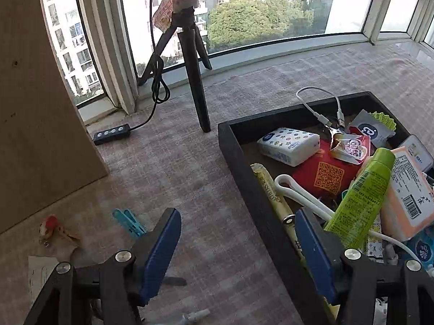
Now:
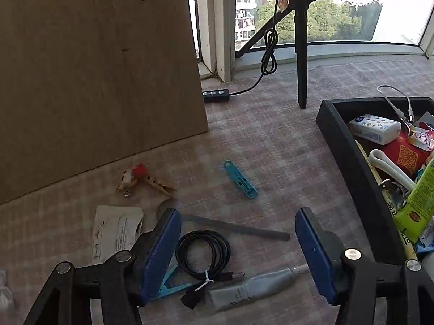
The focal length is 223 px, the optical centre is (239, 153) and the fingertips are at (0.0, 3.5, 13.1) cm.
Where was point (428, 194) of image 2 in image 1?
[349, 226]
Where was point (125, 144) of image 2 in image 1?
[36, 198]
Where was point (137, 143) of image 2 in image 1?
[45, 196]
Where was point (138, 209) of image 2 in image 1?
[55, 259]
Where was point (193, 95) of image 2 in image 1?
[81, 143]
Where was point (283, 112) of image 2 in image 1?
[183, 141]
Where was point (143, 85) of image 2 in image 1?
[35, 143]
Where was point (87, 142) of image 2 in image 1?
[8, 200]
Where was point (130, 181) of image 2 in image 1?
[45, 234]
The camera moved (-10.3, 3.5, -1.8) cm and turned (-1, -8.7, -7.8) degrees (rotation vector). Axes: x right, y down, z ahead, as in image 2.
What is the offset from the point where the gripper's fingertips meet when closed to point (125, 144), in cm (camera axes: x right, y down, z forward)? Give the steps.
Same point in image 1: (36, 198)
Lens distortion: too large to triangulate
Estimated depth ~ 28.6 cm
Right of the camera ~ -16.1 cm
Down from the camera ~ -1.2 cm
Offset = (right, down, depth) - fingertips = (-16.1, -1.2, 28.6) - (0.0, 3.5, 13.1) = (-16.1, -4.7, 15.5) cm
Would the fingertips close on that exact spot? no
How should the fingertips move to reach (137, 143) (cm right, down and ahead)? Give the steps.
Same point in image 1: (45, 196)
Lens distortion: too large to triangulate
Estimated depth ~ 29.3 cm
Right of the camera ~ -14.5 cm
Down from the camera ~ -1.3 cm
Offset = (right, down, depth) - fingertips = (-14.5, -1.3, 29.3) - (0.0, 3.5, 13.1) = (-14.5, -4.8, 16.2) cm
Would the fingertips close on that exact spot? no
